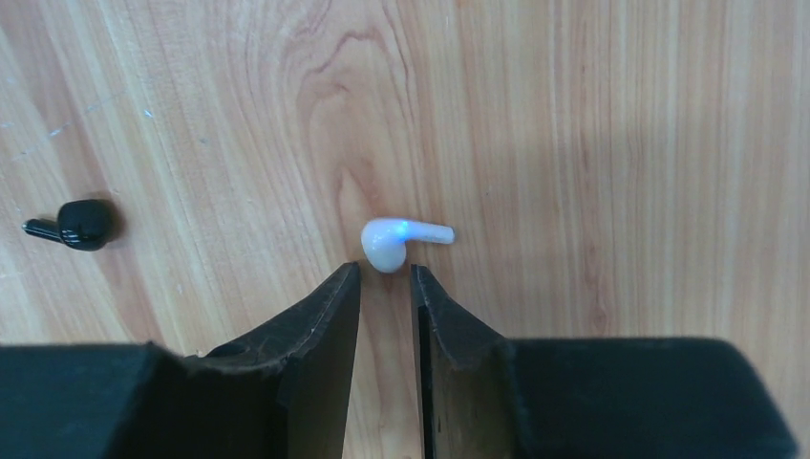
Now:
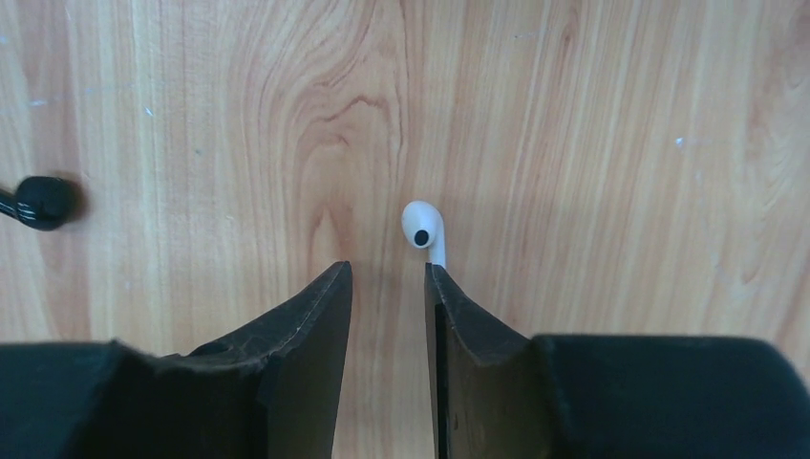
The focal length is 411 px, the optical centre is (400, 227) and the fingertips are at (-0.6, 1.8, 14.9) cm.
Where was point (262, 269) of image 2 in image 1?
[297, 246]
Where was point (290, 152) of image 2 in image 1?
[291, 116]
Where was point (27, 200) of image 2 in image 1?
[68, 226]
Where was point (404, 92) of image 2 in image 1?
[395, 13]
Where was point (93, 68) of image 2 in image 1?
[87, 84]
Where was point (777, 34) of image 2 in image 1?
out of view
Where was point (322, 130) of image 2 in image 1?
[317, 83]
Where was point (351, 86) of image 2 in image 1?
[334, 24]
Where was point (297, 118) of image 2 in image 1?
[288, 77]
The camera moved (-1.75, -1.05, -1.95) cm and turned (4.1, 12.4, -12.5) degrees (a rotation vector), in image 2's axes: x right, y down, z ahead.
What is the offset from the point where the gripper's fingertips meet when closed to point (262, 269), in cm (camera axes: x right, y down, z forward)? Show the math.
In image 1: (297, 246)
Lens distortion: small
Corrected for the turn = (297, 246) rotated by (-4.1, -12.4, 12.5) degrees = (190, 243)
Parallax in x = 190 - 262 = -72 px
Pixels from centre = 190 - 400 = -210 px
Depth = (focal length * move right - pixels from centre * move ahead) / parallax = (411 * (-1.75) - (-210) * (-1.95)) / (-72) = (-719.25 - 409.5) / (-72) = -1128.75 / (-72) = 15.7 cm
Right of the camera = (x - centre x) * depth / focal length = (262 - 400) * 15.7 / 411 = -5.3 cm
Down from the camera = (y - centre y) * depth / focal length = (269 - 227) * 15.7 / 411 = 1.6 cm
Offset = (right, down, depth) - fingertips = (-5.3, 1.6, 15.7) - (-0.6, 1.8, 14.9) = (-4.7, -0.2, 0.8) cm
Between the fingers? maybe
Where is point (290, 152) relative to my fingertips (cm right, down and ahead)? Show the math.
In image 1: (291, 116)
Lens distortion: small
Corrected for the turn = (291, 116) rotated by (-4.1, -12.4, 12.5) degrees = (218, 107)
Parallax in x = 218 - 290 = -72 px
Pixels from centre = 218 - 400 = -182 px
Depth = (focal length * move right - pixels from centre * move ahead) / parallax = (411 * (-1.75) - (-182) * (-1.95)) / (-72) = (-719.25 - 354.9) / (-72) = -1074.15 / (-72) = 14.9 cm
Right of the camera = (x - centre x) * depth / focal length = (290 - 400) * 14.9 / 411 = -4.0 cm
Down from the camera = (y - centre y) * depth / focal length = (152 - 227) * 14.9 / 411 = -2.7 cm
Offset = (right, down, depth) - fingertips = (-4.0, -2.7, 14.9) - (-0.6, 1.8, 14.9) = (-3.4, -4.5, 0.0) cm
Between the fingers? no
